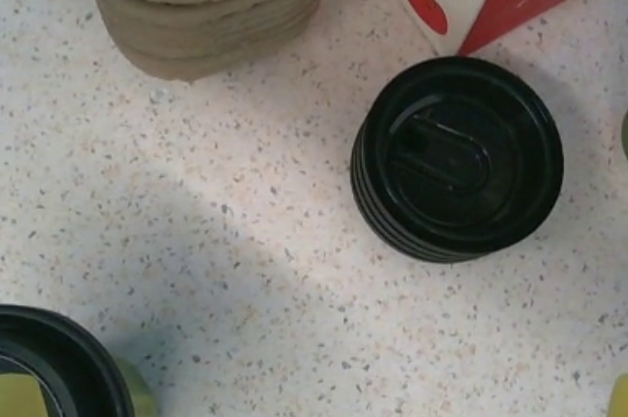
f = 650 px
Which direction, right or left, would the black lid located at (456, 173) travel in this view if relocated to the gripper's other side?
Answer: Left.
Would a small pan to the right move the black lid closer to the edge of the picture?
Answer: No.
